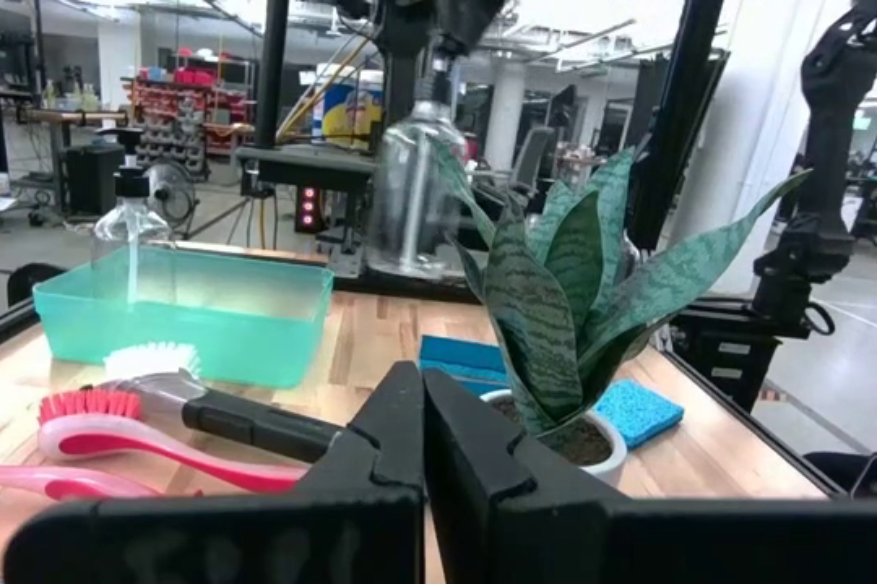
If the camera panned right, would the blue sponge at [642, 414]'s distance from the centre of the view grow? no
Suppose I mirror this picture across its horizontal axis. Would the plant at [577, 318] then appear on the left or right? right
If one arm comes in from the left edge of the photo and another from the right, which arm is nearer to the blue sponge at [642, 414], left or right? right
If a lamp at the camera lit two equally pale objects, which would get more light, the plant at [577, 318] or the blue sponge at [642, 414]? the plant
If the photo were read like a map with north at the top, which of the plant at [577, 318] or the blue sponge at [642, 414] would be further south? the blue sponge
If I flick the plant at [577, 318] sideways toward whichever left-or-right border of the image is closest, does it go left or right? right
